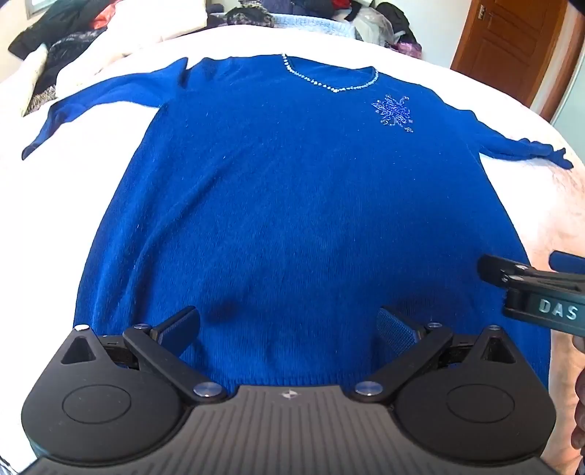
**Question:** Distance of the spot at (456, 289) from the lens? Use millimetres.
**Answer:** 175 mm

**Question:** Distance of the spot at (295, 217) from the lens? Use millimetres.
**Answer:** 207 mm

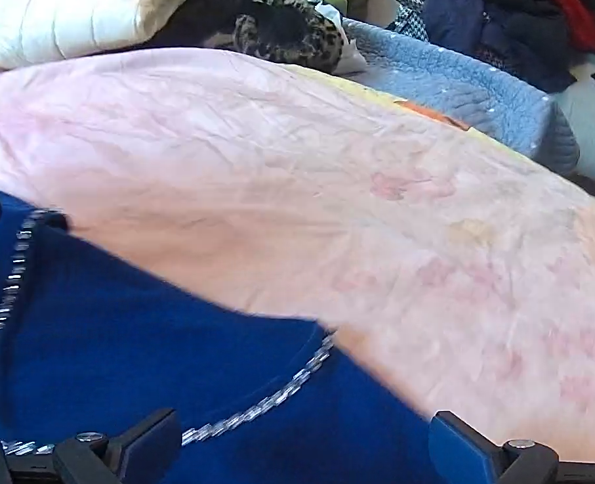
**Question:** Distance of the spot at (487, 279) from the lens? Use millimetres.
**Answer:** 269 mm

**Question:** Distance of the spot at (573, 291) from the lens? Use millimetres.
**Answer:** 269 mm

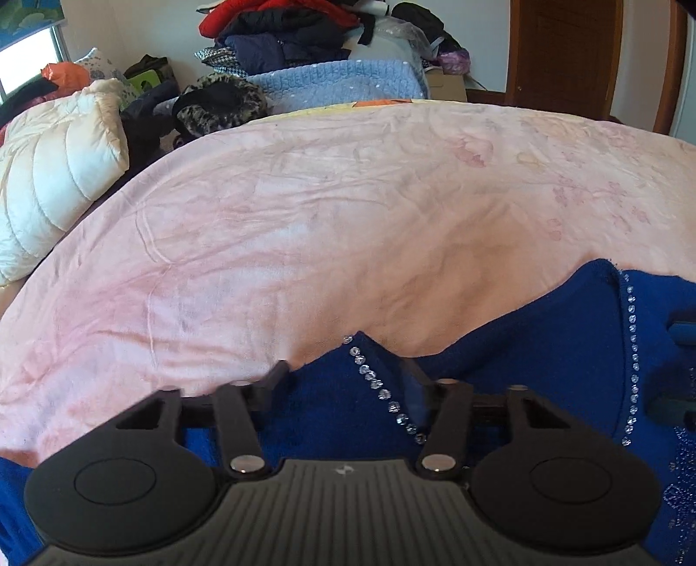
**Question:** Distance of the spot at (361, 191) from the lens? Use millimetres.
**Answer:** 245 mm

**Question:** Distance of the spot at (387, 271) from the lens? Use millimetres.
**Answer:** 193 mm

